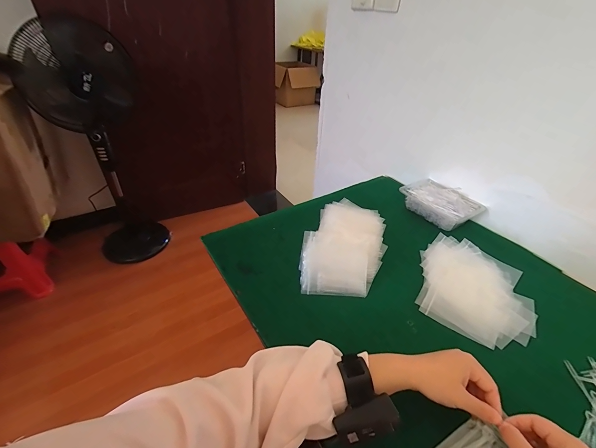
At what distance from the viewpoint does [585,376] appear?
42.3cm

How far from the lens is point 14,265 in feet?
4.119

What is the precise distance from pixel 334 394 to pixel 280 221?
1.304 ft

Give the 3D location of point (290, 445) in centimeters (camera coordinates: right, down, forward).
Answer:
(-0.9, 25.3, 32.3)

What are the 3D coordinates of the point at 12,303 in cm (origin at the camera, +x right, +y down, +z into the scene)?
(-126.4, 35.1, 124.7)

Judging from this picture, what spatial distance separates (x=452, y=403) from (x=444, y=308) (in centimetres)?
19.3

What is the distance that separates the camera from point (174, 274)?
1.478m

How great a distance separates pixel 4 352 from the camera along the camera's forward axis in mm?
1120

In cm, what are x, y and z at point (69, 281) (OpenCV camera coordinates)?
(-111.9, 28.3, 138.0)

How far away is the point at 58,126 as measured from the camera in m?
1.096

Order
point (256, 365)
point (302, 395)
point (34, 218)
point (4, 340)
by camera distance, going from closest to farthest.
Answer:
point (302, 395) < point (256, 365) < point (34, 218) < point (4, 340)

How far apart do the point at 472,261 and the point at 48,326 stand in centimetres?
161.3

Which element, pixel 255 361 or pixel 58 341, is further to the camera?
pixel 58 341

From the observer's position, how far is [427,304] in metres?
0.509

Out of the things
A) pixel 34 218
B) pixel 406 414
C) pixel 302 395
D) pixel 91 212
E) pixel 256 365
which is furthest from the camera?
pixel 91 212

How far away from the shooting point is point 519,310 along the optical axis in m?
0.502

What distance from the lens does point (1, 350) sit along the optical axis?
112.2cm

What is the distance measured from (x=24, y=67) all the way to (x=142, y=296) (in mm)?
991

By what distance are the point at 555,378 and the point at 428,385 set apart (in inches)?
9.42

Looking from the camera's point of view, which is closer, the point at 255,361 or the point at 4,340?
the point at 255,361

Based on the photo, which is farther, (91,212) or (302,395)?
(91,212)

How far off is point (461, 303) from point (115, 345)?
1.307 meters

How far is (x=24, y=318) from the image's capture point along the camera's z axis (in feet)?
4.015
